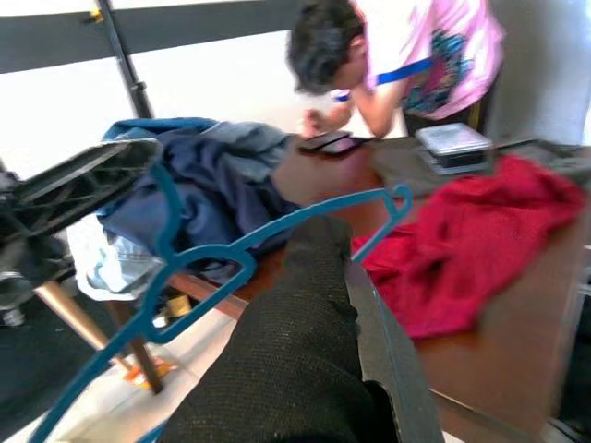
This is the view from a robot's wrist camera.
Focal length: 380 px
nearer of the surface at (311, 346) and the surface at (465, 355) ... The surface at (311, 346)
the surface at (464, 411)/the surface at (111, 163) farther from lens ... The surface at (464, 411)
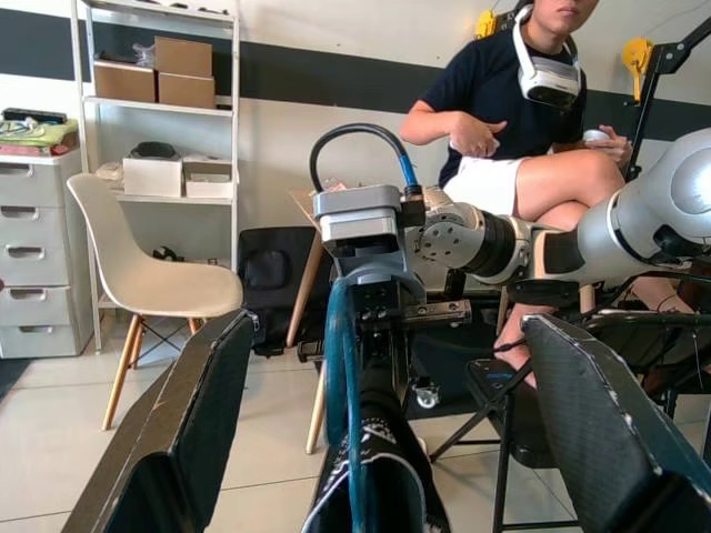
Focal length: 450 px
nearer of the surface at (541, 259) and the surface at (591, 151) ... The surface at (541, 259)
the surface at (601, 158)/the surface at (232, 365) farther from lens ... The surface at (601, 158)
